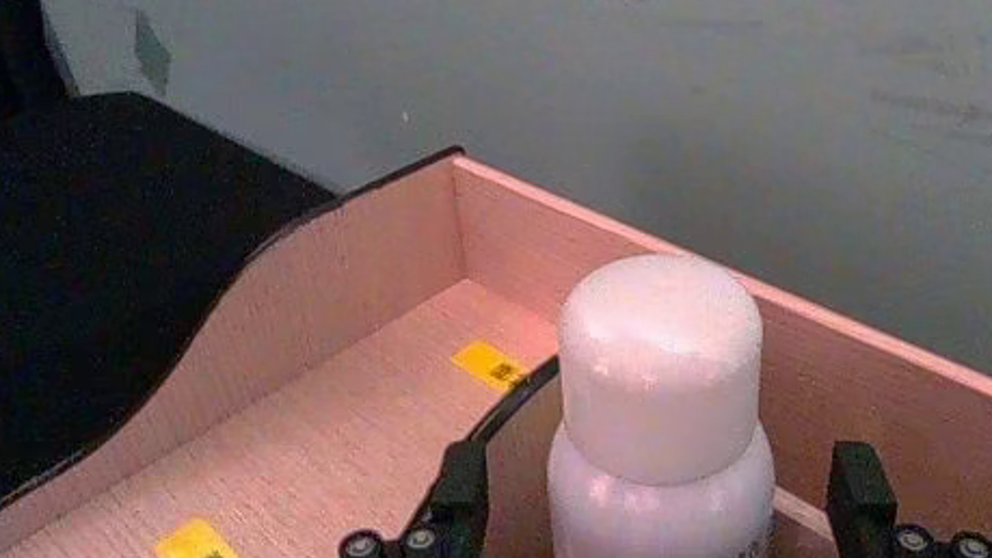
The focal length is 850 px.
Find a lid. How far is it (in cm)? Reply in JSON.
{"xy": [660, 334], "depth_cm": 14.0}
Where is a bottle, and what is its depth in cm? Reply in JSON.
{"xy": [660, 459], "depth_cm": 14.3}
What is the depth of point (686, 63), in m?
0.347
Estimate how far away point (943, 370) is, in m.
0.211
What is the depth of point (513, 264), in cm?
31.6
